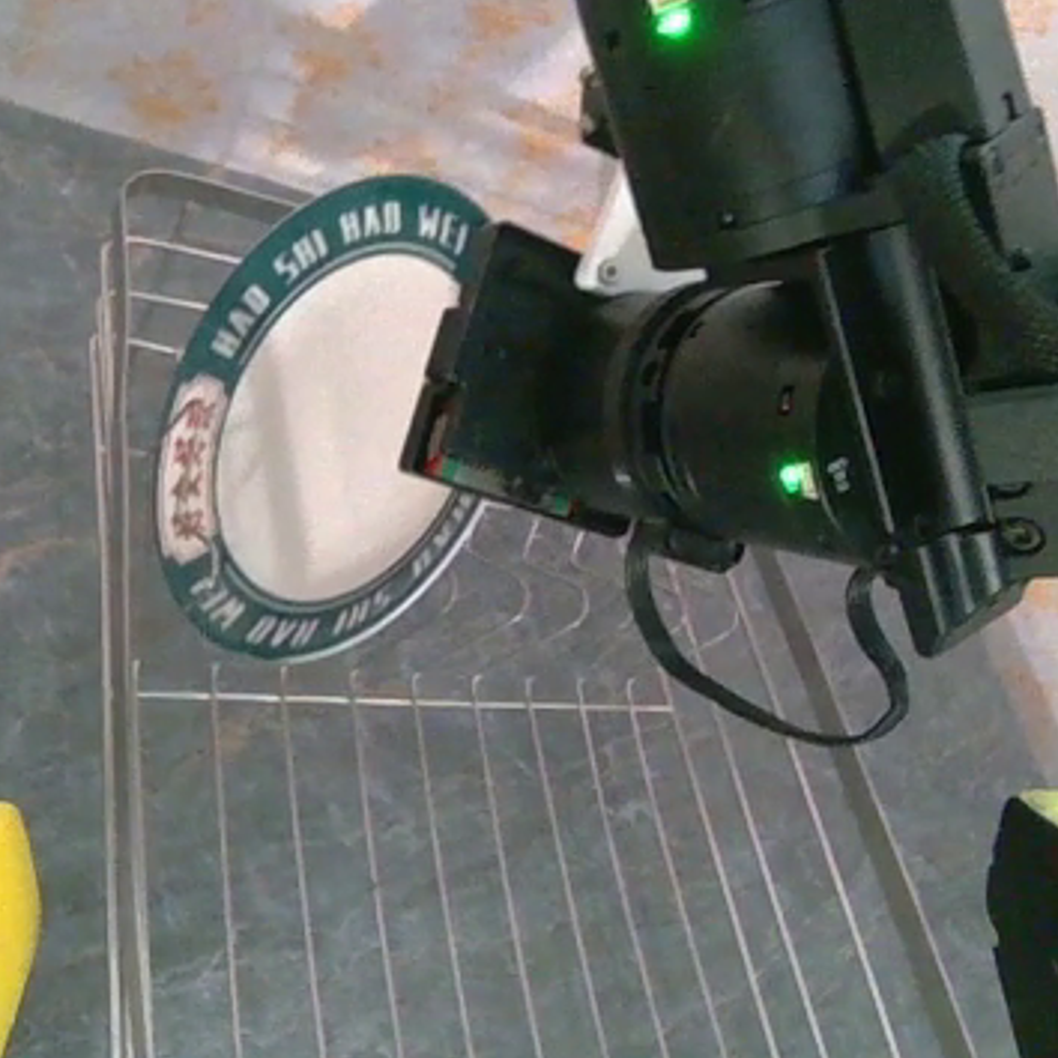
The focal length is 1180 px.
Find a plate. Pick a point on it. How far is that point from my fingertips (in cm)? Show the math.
Where the fingertips would meet: pixel (508, 859), depth ≈ 9.4 cm
Plate: pixel (300, 539), depth ≈ 41.1 cm
Ahead = object depth − fingertip depth = 41.1 − 9.4 = 31.7 cm
Right of the fingertips ≈ -6.9 cm
Down from the fingertips ≈ 0.6 cm
Distance = √(ahead² + right² + down²) = √(31.7² + (-6.9)² + 0.6²) = 32.4 cm
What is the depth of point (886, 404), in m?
0.199
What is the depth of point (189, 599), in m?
0.421
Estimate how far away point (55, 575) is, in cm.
47.2
